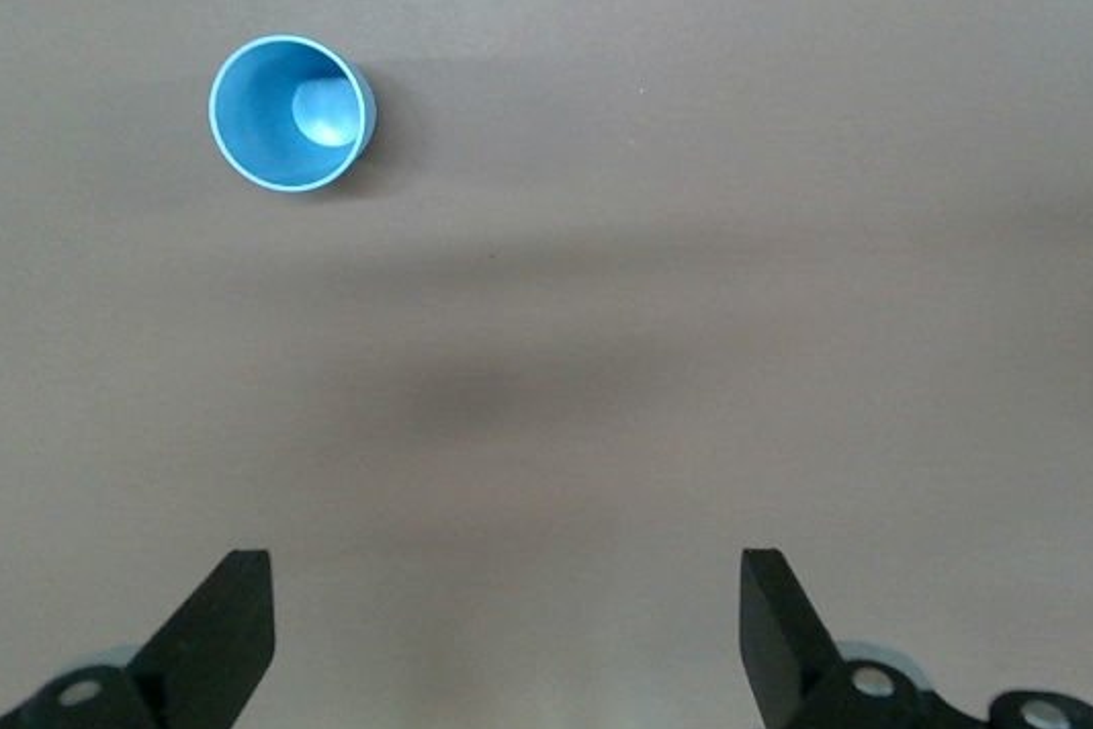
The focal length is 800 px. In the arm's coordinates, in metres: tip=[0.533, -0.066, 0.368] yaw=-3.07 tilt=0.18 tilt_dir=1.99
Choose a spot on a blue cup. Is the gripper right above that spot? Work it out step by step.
Blue cup: pixel (291, 109)
Where the gripper would land: (508, 218)
Error right in the picture ≈ -0.134 m
Error up in the picture ≈ 0.076 m
Picture right, in the arm's axes = (cos(yaw), sin(yaw)) = (cos(-3.07), sin(-3.07)) = (-0.997, -0.072)
Picture up, in the arm's axes = (-sin(yaw), cos(yaw)) = (0.072, -0.997)
Move = error right · picture right + error up · picture up = -0.134 · (-0.997, -0.072) + 0.076 · (0.072, -0.997) = (0.139, -0.066) m
Goal = tip + move = (0.533, -0.066) + (0.139, -0.066) = (0.672, -0.132) m
Distance to move = √(0.139² + (-0.066)²) = 0.154 m
Lined up (within 0.02 m)? 0.154 ≥ 0.02, so no
